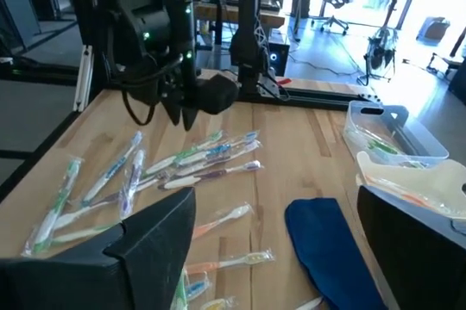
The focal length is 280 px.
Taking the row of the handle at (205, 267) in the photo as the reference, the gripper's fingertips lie above it.
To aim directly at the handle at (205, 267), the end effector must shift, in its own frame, down.
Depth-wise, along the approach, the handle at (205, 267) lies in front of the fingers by 19.3 cm.
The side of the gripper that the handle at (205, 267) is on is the left.
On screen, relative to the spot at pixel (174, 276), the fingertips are higher.
